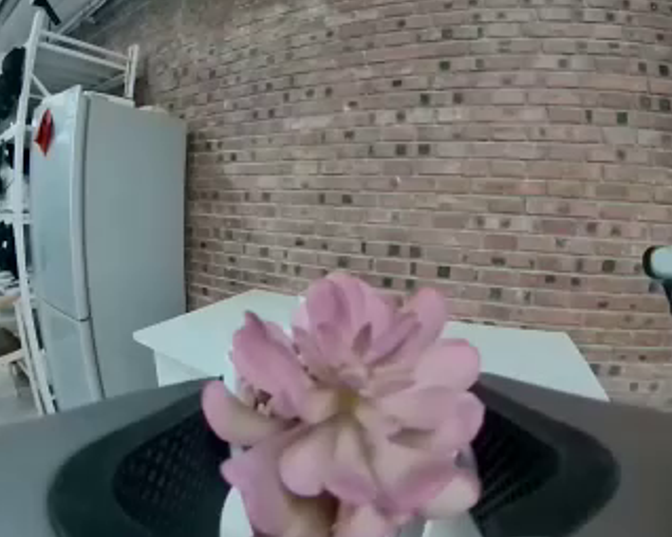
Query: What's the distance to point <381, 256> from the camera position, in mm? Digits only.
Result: 1152
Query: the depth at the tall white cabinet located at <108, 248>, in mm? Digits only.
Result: 1096
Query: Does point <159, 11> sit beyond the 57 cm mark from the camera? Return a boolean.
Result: true
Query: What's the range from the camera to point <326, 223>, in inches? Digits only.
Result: 47.8
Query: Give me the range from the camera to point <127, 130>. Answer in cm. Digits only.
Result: 105.8
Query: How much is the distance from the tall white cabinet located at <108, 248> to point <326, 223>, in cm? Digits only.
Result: 86.1
